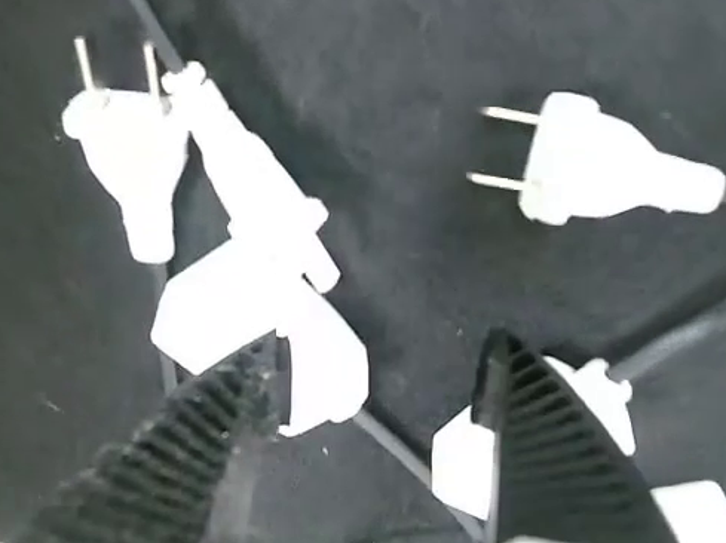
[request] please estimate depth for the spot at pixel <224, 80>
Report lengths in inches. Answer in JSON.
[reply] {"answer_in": 5.1}
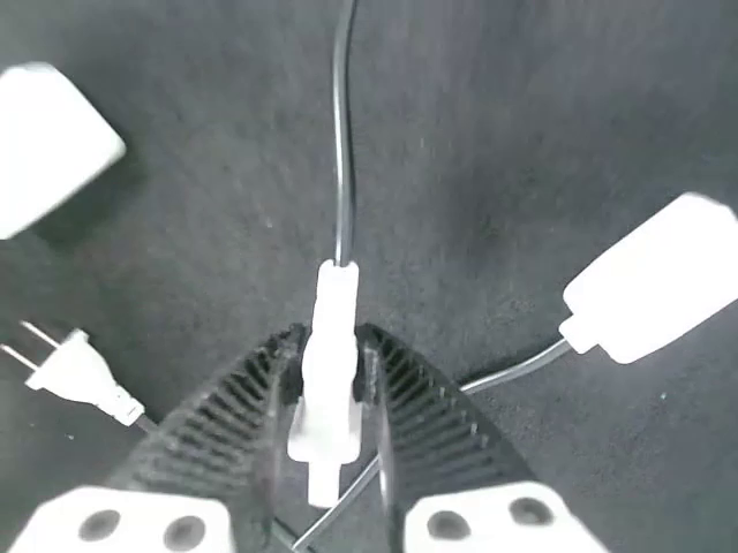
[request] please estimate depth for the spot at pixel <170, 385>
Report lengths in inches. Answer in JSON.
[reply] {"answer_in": 7.7}
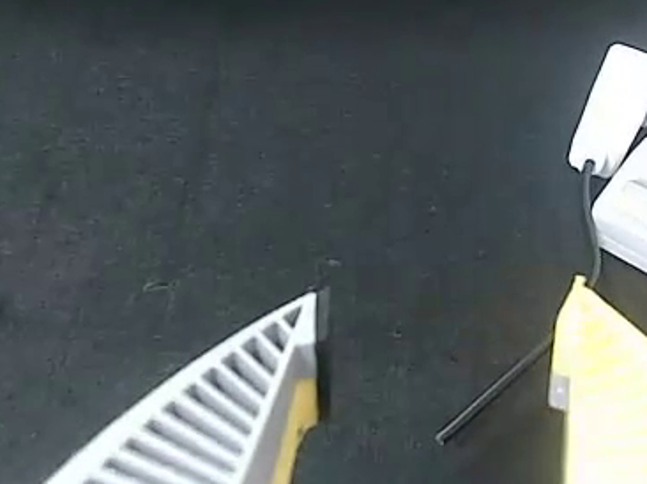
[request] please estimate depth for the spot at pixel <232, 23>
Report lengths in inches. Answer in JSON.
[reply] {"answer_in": 14.3}
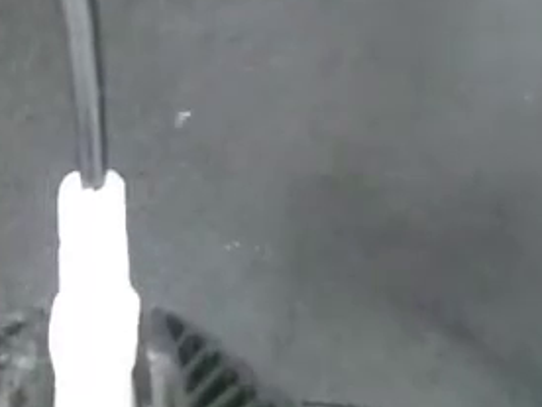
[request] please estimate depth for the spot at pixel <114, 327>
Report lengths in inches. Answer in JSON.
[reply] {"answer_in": 4.7}
